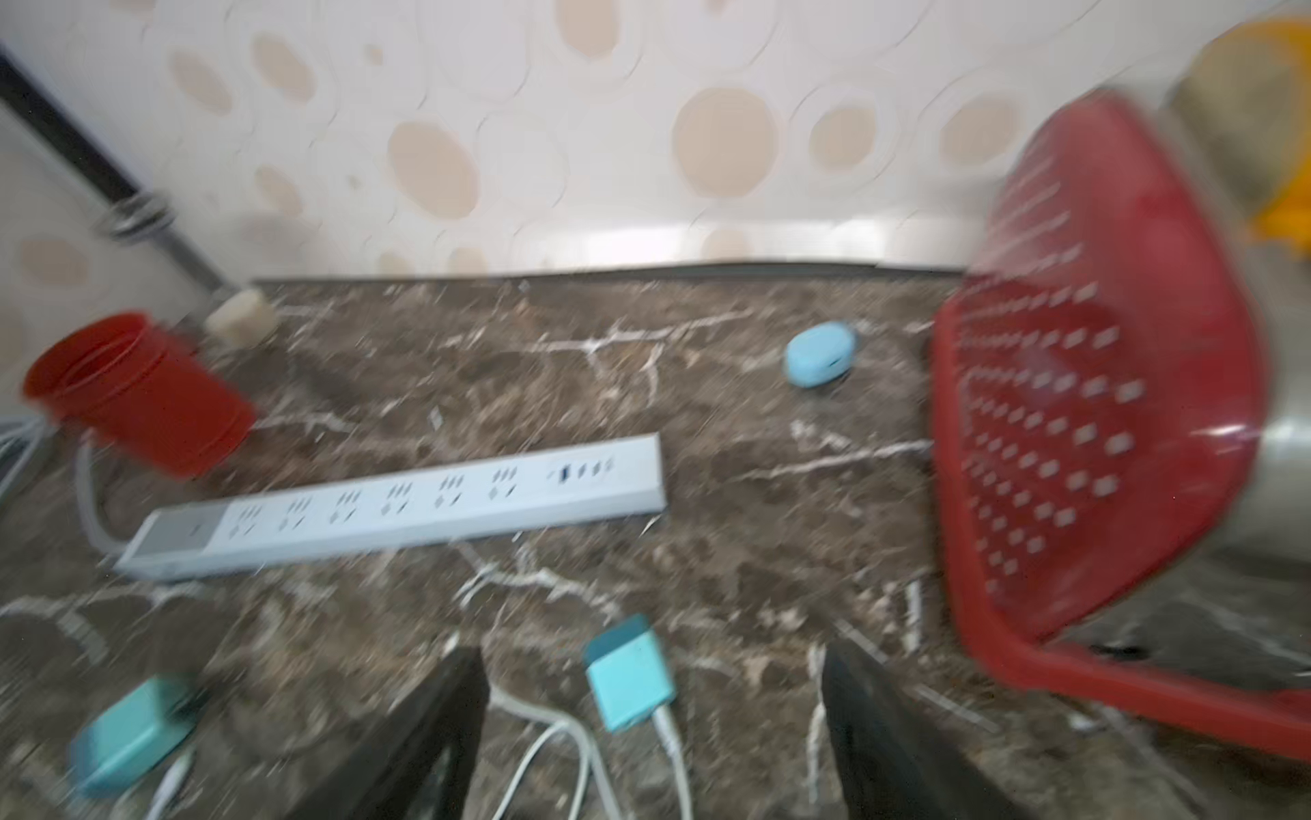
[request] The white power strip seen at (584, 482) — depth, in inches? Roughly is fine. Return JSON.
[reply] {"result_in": 13}
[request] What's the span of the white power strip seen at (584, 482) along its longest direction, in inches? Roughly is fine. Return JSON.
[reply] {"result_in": 17}
